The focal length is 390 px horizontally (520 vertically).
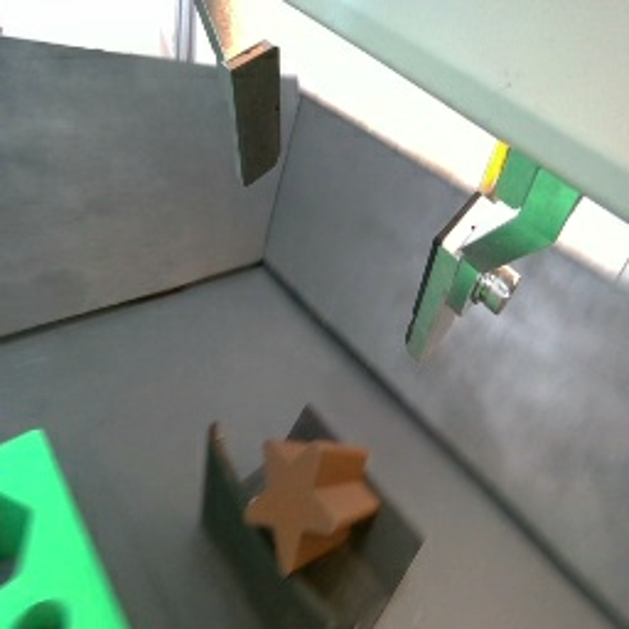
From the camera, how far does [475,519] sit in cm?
33.9

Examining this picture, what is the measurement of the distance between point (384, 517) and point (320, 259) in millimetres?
273

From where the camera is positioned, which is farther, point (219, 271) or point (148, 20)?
point (148, 20)

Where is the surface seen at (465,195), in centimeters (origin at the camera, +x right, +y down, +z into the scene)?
(18.8, -10.9, 45.4)

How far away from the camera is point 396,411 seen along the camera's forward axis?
407mm

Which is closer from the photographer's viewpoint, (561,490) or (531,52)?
(531,52)

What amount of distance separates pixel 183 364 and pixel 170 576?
0.160 m

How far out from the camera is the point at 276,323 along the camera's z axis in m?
0.458

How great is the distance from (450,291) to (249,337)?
1.106ft

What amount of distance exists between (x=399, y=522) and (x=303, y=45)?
64.1cm

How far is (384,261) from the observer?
463 mm

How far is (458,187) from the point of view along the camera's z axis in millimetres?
460

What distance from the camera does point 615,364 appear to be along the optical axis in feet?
1.161

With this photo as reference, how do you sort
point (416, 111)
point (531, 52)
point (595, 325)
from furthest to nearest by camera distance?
1. point (416, 111)
2. point (595, 325)
3. point (531, 52)

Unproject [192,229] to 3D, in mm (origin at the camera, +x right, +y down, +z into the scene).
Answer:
(-137, -79, 461)

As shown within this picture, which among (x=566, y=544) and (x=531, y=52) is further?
(x=566, y=544)

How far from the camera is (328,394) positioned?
40.0 centimetres

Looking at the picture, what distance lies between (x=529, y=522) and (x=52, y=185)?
0.502 meters

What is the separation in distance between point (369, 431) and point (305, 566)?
0.450ft

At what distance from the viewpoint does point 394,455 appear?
366 mm

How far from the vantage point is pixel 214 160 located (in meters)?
0.490

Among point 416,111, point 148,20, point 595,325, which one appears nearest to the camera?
point 595,325

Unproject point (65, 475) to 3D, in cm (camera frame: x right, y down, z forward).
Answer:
(-17.4, 8.6, 27.5)
